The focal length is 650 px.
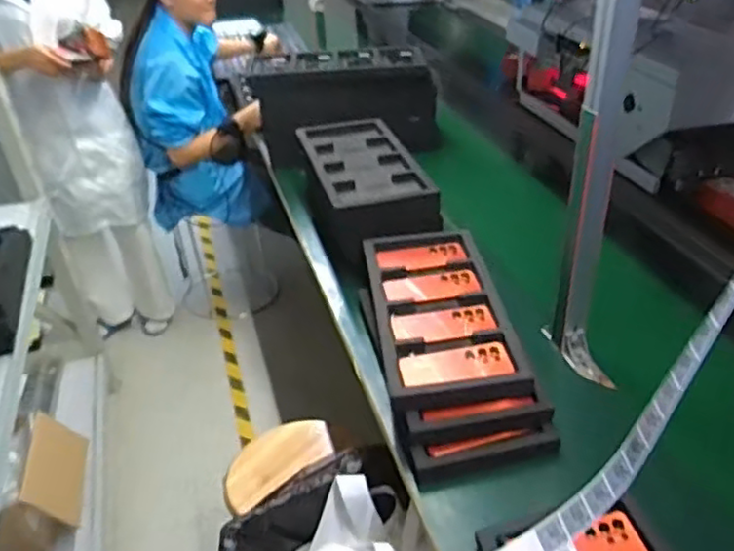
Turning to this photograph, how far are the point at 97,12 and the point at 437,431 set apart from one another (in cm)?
181.1

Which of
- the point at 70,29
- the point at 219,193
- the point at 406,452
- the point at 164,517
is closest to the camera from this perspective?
the point at 406,452

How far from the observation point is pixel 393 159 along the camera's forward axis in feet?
5.093

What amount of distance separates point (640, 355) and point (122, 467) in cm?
151.2

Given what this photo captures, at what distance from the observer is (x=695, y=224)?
1564 millimetres

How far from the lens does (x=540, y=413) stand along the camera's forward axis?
934mm

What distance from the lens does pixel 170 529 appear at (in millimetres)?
1736

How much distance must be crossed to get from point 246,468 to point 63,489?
52.4 cm

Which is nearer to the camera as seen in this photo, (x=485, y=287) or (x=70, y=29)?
(x=485, y=287)

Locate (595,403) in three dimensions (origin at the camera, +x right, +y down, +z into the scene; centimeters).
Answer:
(39.3, 21.8, 106.1)

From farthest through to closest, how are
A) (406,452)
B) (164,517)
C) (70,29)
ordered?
(70,29), (164,517), (406,452)

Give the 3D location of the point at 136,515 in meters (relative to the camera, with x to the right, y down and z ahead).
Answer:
(-0.619, 0.661, 1.807)

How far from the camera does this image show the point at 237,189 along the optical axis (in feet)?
7.726

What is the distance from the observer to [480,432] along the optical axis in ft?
3.083

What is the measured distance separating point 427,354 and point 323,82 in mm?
1101

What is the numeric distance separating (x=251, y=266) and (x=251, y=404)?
0.723 metres

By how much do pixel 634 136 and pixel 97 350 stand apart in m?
1.724

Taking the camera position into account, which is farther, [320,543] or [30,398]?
[30,398]

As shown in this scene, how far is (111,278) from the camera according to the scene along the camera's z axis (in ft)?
8.206

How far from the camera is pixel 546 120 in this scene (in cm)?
220.5

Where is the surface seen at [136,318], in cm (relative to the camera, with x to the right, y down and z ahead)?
(-84.5, 17.6, 258.1)

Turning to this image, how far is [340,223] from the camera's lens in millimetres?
1479
